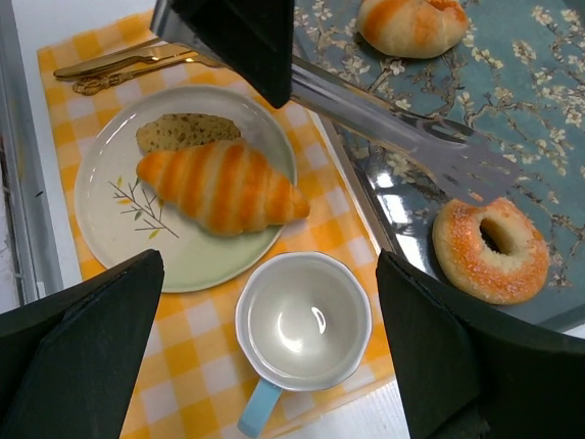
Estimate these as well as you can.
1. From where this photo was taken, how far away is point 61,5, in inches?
approx. 19 inches
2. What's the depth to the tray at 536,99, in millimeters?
approx. 400 millimeters
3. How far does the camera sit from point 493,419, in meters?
approx. 0.07 meters
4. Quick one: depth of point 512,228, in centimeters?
approx. 33 centimeters
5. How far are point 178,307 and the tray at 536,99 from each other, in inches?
approx. 16 inches
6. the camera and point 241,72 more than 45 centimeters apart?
no
